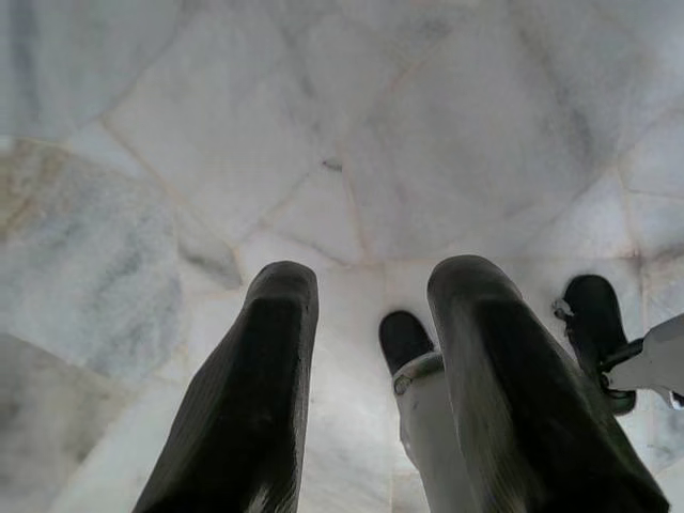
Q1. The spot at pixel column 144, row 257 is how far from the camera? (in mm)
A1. around 671 mm

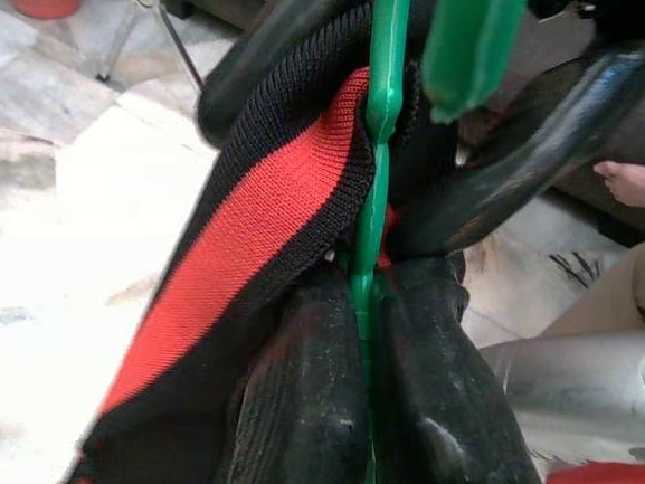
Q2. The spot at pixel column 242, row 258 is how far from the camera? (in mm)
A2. around 90 mm

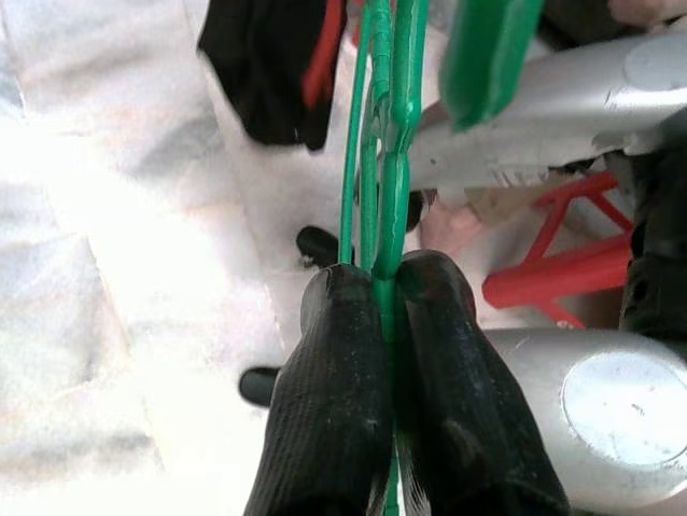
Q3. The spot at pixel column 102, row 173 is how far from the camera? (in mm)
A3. around 775 mm

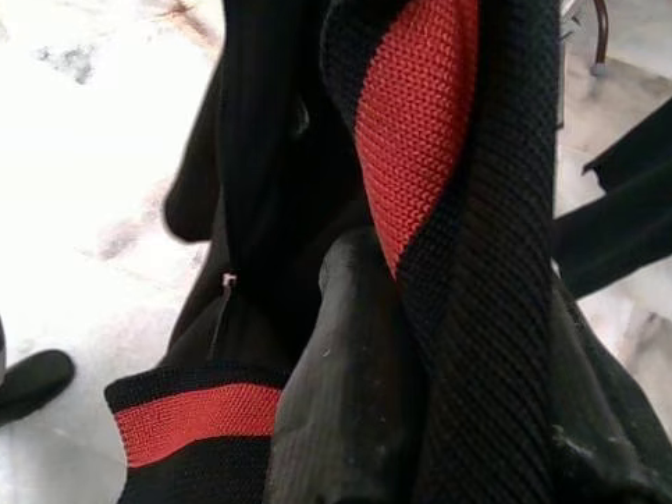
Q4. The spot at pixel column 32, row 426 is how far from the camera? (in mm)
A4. around 755 mm

